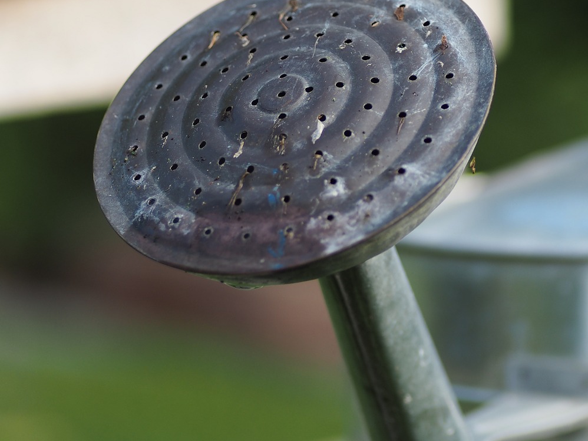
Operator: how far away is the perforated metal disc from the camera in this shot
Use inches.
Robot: Approx. 12.2 inches
